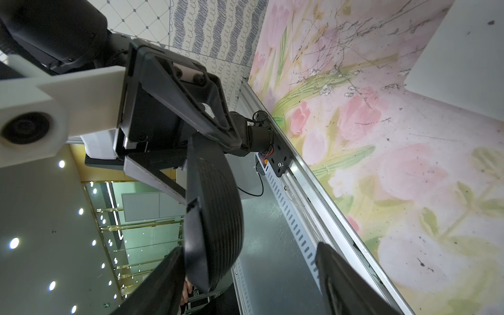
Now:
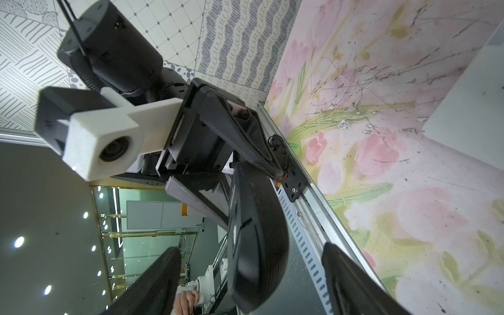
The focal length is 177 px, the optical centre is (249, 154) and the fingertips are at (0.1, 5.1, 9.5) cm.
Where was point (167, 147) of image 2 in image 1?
[119, 125]
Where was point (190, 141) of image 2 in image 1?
[139, 115]
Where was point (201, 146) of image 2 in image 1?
[158, 120]
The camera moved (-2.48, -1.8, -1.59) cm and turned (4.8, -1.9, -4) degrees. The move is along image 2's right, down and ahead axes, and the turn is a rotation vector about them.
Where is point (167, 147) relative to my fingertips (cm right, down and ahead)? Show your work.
Same point in image 1: (119, 125)
Lens distortion: small
Without the rotation = (119, 125) rotated by (-4.8, 1.9, 4) degrees = (131, 132)
Shift in x = 131 - 167 = -36 px
Pixels from centre = 131 - 249 = -118 px
Depth = (focal length * move right - pixels from centre * move ahead) / shift = (177 * (-2.48) - (-118) * (-1.59)) / (-36) = (-438.96 - 187.62) / (-36) = -626.58 / (-36) = 17.4 cm
Right of the camera ≈ -8.2 cm
Down from the camera ≈ -0.6 cm
From the fingertips = (right, down, depth) - fingertips = (-8.2, -0.6, 17.4) - (0.1, 5.1, 9.5) = (-8.3, -5.7, 7.9) cm
Would the fingertips close on that exact spot? no
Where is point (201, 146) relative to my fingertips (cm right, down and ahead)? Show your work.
Same point in image 1: (158, 120)
Lens distortion: small
Without the rotation = (158, 120) rotated by (-4.8, 1.9, 4) degrees = (168, 130)
Shift in x = 168 - 201 = -33 px
Pixels from centre = 168 - 249 = -81 px
Depth = (focal length * move right - pixels from centre * move ahead) / shift = (177 * (-2.48) - (-81) * (-1.59)) / (-33) = (-438.96 - 128.79) / (-33) = -567.75 / (-33) = 17.2 cm
Right of the camera = (x - centre x) * depth / focal length = (201 - 249) * 17.2 / 177 = -4.7 cm
Down from the camera = (y - centre y) * depth / focal length = (146 - 154) * 17.2 / 177 = -0.8 cm
From the fingertips = (right, down, depth) - fingertips = (-4.7, -0.8, 17.2) - (0.1, 5.1, 9.5) = (-4.8, -5.9, 7.7) cm
Would the fingertips close on that exact spot? no
